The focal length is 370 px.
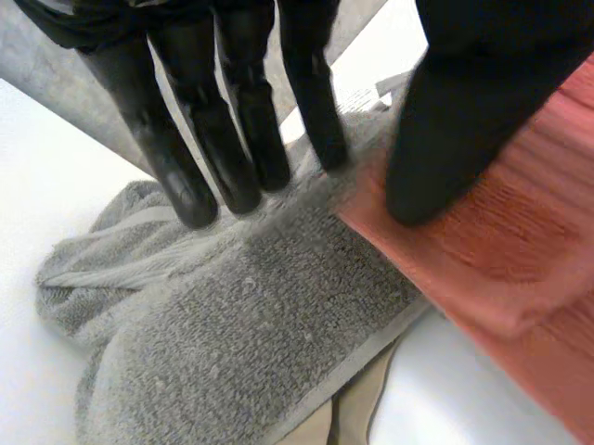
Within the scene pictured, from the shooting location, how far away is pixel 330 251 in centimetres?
16.3

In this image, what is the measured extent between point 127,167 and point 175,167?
49.3cm

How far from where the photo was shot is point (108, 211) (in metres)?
0.38

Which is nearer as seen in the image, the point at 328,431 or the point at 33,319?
the point at 328,431

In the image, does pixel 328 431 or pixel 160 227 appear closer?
pixel 328 431

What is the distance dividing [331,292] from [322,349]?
0.03 m

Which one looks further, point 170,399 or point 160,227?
point 160,227

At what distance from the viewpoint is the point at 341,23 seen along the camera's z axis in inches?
20.59

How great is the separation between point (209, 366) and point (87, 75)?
518mm

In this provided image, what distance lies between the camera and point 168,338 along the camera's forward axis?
16.8 centimetres

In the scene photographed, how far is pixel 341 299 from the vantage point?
6.51 inches

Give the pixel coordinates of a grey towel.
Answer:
[242,316]

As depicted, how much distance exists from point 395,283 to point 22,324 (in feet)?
0.91

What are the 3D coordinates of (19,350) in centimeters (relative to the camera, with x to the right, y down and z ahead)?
(-19.7, 8.9, 25.6)

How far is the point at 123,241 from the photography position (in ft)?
1.00

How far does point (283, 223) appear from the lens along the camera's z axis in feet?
0.54

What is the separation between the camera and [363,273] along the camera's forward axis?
0.545 feet

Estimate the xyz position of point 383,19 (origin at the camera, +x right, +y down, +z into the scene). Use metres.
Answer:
(0.114, -0.275, 0.481)
